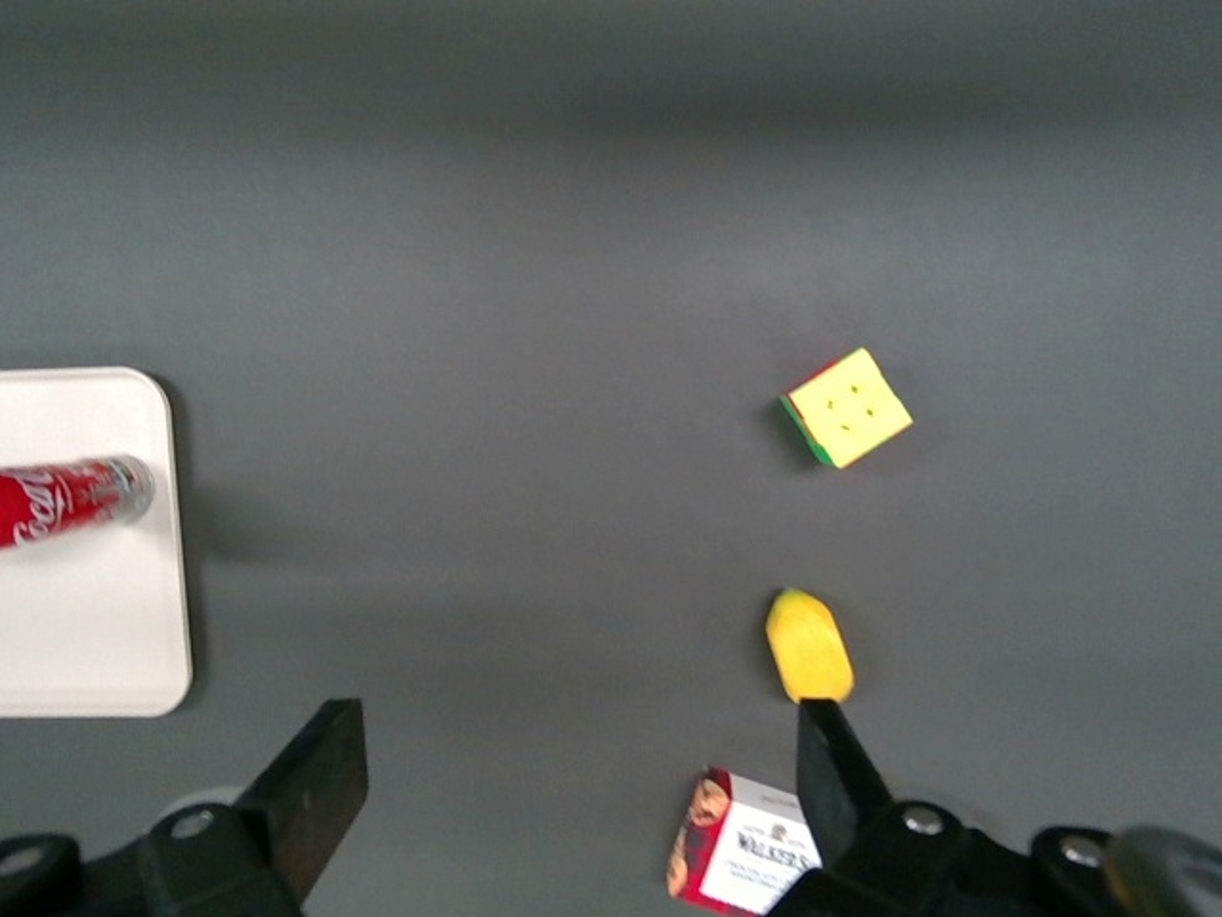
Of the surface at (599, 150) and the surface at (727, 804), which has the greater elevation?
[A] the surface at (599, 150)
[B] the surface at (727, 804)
[B]
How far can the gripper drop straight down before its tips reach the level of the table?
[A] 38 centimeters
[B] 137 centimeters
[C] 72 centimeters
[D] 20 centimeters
[A]
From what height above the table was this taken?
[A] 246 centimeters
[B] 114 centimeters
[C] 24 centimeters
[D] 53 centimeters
[D]
